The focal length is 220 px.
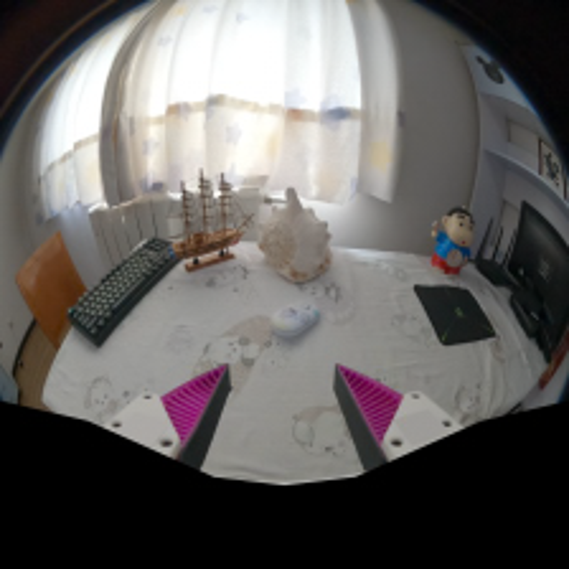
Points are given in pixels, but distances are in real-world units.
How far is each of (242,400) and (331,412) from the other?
0.127 meters

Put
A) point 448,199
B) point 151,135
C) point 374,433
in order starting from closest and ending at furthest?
1. point 374,433
2. point 151,135
3. point 448,199

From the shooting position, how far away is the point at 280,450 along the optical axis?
0.222 m

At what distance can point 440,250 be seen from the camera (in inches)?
22.59

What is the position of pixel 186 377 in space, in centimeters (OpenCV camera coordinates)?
(-14.9, 14.3, 29.4)

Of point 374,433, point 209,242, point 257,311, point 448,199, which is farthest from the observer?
point 448,199

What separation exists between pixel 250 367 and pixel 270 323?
0.098 m

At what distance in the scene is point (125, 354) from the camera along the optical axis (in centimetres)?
30.1

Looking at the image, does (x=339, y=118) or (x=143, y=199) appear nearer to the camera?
(x=339, y=118)

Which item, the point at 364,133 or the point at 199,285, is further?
the point at 364,133

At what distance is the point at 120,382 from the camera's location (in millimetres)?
255

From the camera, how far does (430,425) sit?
2.52 inches

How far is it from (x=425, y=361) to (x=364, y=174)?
0.668 metres

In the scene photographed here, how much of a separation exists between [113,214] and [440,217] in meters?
1.469

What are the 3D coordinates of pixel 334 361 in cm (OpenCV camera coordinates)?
(8.1, 12.8, 34.2)

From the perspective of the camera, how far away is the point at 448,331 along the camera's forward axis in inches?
15.53

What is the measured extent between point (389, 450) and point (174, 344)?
0.367m

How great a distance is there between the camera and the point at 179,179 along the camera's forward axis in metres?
0.662

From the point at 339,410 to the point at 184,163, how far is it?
2.706 ft

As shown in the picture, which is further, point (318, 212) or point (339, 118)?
point (318, 212)

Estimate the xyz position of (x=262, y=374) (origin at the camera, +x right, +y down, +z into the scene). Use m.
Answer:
(-0.033, 0.139, 0.318)

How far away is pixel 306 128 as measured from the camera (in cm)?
56.3

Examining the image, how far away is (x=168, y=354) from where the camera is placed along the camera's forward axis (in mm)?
321
